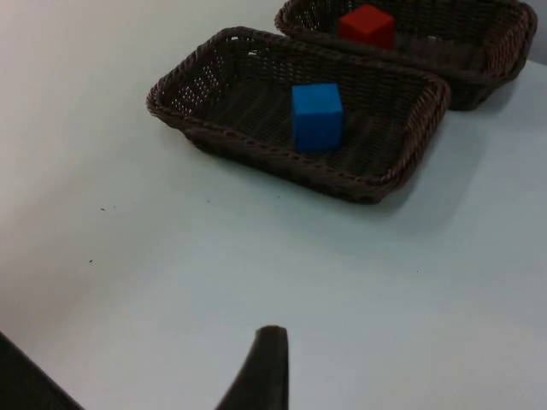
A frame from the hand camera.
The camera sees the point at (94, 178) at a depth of 569 mm.
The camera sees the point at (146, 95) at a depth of 669 mm.
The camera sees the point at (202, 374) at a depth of 414 mm.
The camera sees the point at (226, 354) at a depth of 425 mm.
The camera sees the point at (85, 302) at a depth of 462 mm.
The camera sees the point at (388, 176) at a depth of 468 mm.
